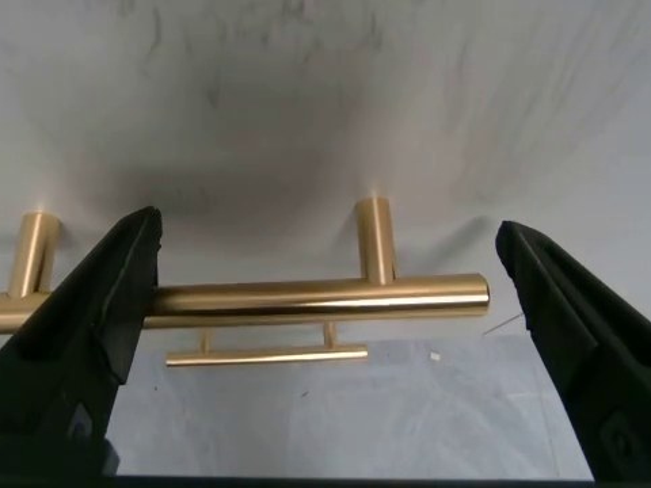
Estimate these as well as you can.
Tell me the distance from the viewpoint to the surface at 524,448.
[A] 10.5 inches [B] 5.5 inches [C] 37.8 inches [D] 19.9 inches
[D] 19.9 inches
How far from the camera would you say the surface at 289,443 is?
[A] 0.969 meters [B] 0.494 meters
[B] 0.494 meters
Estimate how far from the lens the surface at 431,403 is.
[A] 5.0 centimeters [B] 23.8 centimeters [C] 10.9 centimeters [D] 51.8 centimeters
[D] 51.8 centimeters
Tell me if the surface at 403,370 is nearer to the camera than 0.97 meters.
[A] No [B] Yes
[B] Yes
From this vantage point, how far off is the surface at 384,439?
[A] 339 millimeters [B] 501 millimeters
[B] 501 millimeters
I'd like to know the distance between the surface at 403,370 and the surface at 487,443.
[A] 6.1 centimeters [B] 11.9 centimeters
[B] 11.9 centimeters
